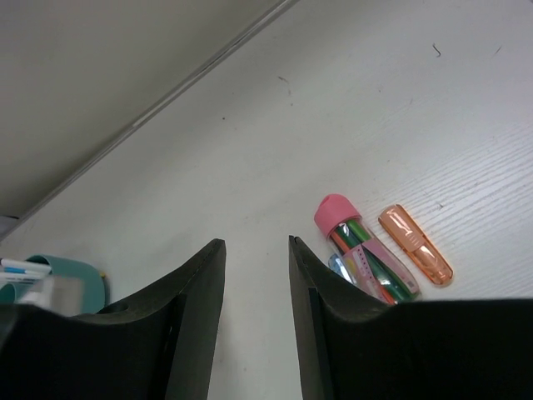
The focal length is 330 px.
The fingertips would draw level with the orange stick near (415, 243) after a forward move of 8.3 centimetres.
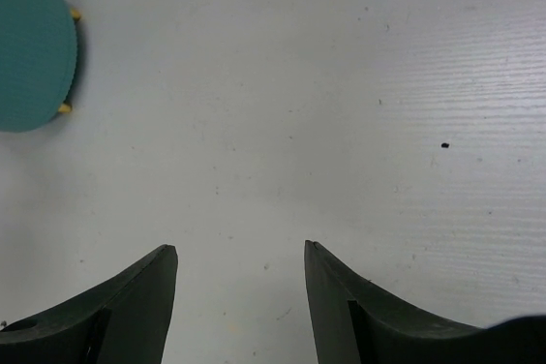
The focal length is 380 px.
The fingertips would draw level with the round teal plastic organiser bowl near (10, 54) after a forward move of 19.2 centimetres.
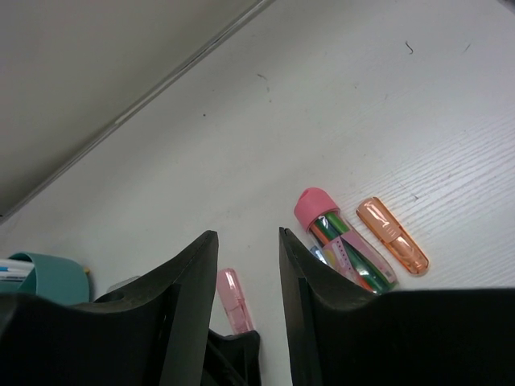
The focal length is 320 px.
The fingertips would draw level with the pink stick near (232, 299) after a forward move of 6.3 centimetres.
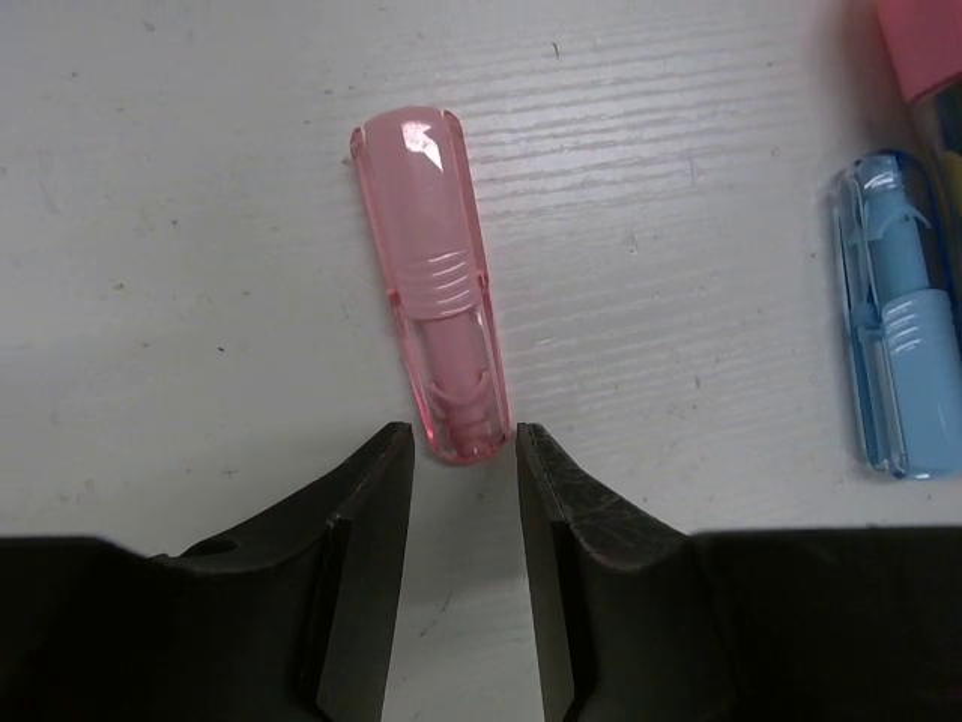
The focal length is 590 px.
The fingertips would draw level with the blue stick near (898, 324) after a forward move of 1.8 centimetres.
